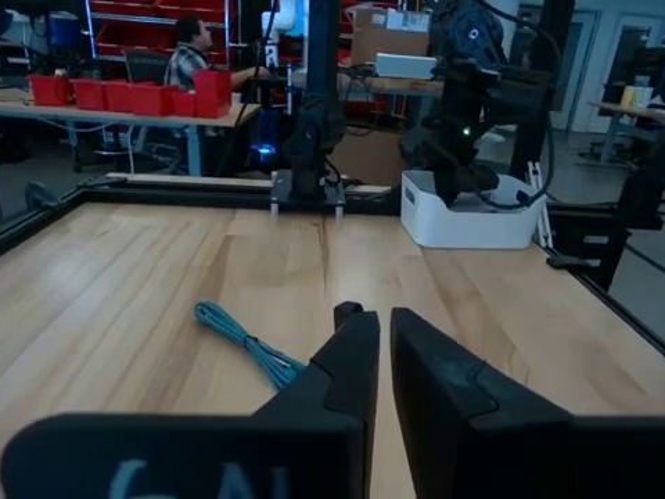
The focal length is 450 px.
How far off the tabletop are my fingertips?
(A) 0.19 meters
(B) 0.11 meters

(A) 0.19 meters

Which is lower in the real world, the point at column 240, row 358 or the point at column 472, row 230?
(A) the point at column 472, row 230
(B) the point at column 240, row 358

(B) the point at column 240, row 358

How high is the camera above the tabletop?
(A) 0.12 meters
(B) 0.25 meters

(B) 0.25 meters

